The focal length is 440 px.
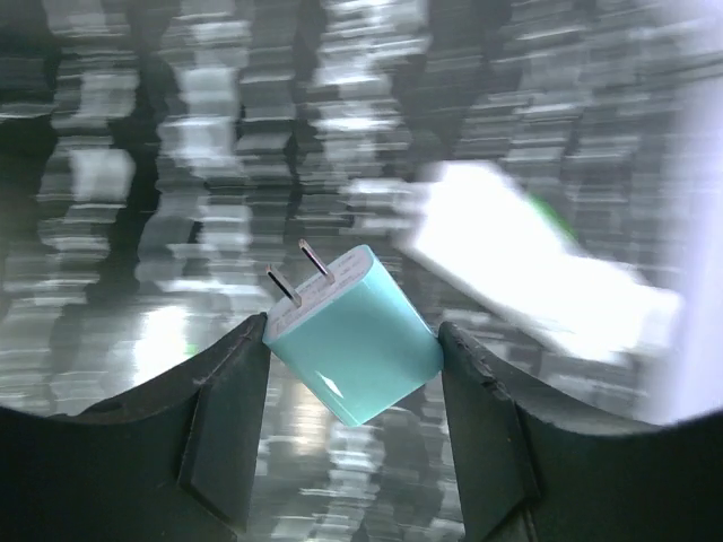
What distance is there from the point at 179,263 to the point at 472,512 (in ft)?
0.713

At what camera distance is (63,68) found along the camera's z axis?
219 mm

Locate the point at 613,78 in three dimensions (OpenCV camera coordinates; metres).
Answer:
(0.290, -0.227, 0.504)

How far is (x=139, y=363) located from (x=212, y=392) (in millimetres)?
201

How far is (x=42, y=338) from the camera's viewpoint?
0.746ft

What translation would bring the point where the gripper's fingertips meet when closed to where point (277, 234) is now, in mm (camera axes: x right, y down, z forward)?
(-55, -47, 145)

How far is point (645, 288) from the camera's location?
1.397 feet

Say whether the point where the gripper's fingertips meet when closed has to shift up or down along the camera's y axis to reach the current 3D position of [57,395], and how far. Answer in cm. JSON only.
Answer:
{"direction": "down", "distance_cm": 4.6}

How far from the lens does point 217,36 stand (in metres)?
0.259

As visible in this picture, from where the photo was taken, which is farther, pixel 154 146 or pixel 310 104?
pixel 310 104

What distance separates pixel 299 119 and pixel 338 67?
49 millimetres

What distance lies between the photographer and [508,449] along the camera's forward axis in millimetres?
80

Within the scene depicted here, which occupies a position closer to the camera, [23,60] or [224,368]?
[224,368]

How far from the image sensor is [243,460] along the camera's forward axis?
0.357 ft

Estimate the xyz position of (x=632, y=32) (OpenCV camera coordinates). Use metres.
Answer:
(0.317, -0.287, 0.514)

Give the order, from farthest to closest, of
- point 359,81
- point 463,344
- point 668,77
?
1. point 668,77
2. point 359,81
3. point 463,344

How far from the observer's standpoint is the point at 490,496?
9.0cm

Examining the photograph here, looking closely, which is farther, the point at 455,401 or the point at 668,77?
the point at 668,77

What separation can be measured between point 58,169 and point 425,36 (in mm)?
273

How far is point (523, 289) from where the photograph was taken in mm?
399

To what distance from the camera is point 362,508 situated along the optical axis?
0.365 m

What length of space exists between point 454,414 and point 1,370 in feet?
0.752

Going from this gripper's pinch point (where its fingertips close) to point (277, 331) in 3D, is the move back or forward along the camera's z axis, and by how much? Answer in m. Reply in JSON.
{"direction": "back", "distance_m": 0.019}

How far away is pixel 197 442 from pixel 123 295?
0.657 ft

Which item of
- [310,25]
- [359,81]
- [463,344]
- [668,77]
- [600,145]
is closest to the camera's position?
[463,344]

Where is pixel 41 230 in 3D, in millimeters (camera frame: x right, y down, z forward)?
(-164, -23, 222)

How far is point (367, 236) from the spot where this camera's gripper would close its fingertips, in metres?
0.193
